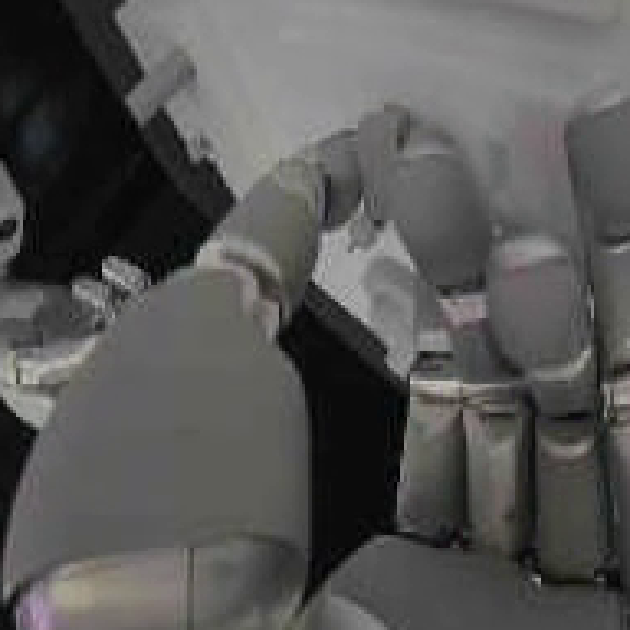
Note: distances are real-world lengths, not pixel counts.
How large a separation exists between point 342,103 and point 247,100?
0.09 metres

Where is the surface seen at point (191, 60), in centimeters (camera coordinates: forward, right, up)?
(21.9, -6.7, 10.5)

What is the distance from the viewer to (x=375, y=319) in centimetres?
24.2

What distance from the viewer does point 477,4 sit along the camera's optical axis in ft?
0.29

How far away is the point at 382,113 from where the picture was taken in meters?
0.12

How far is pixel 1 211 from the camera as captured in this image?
0.25m

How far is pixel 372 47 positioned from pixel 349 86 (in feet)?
0.07

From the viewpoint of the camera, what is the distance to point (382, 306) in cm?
22.9

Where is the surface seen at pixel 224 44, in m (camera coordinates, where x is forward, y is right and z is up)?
(0.200, -0.046, 0.103)

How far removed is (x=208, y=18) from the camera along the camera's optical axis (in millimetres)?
193

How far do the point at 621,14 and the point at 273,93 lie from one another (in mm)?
155

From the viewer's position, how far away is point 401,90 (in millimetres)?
119

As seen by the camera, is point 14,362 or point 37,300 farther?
point 37,300

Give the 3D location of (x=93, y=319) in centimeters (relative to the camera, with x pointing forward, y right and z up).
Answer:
(26.8, -14.0, -0.3)

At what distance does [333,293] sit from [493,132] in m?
0.25

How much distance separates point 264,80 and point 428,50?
0.11m

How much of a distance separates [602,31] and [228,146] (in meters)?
0.24

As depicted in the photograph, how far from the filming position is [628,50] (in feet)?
0.22

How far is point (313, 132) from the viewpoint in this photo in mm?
189
